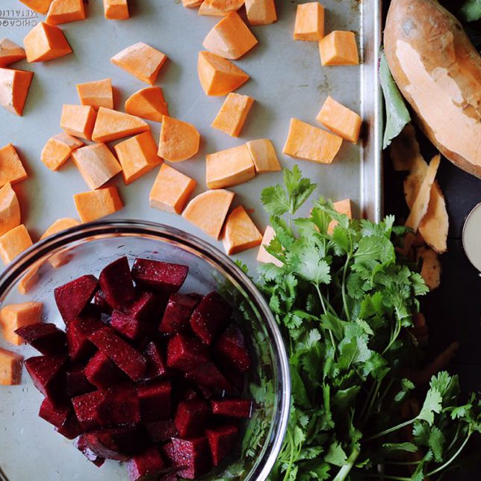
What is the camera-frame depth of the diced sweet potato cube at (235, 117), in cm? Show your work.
Edges: (242, 94), (224, 133)
True span across the line of sight ≈ 3.2 cm
Apparent span = √((242 − 224)² + (133 − 94)²) = 43 px
Focal length ≈ 1170 px
Distance from the camera = focal length × true span ÷ apparent span = 1170 × 3.2 ÷ 43 = 87.1 cm
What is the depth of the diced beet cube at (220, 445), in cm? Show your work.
Edges: (218, 426), (218, 465)
True span across the line of sight ≈ 2.6 cm
Apparent span = 465 − 426 = 39 px
Distance from the camera = focal length × true span ÷ apparent span = 1170 × 2.6 ÷ 39 = 78.0 cm
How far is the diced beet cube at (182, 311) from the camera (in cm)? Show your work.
Edges: (189, 294), (167, 335)
True span across the line of sight ≈ 3.1 cm
Apparent span = √((189 − 167)² + (335 − 294)²) = 47 px
Distance from the camera = focal length × true span ÷ apparent span = 1170 × 3.1 ÷ 47 = 77.2 cm
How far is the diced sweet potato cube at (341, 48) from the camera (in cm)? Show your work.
Edges: (318, 48), (358, 48)
True span across the line of sight ≈ 3.0 cm
Apparent span = 358 − 318 = 40 px
Distance from the camera = focal length × true span ÷ apparent span = 1170 × 3.0 ÷ 40 = 87.8 cm
